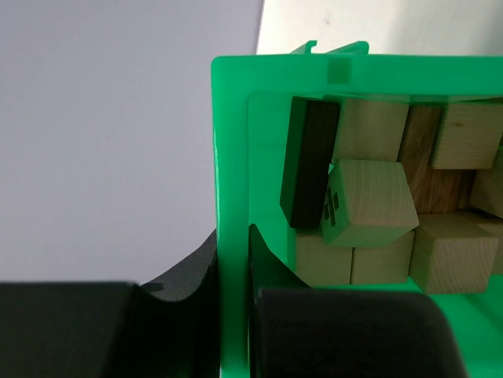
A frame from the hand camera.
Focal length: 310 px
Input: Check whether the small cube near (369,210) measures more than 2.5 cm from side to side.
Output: Yep
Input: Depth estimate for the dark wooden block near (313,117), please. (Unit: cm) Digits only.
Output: 13.4
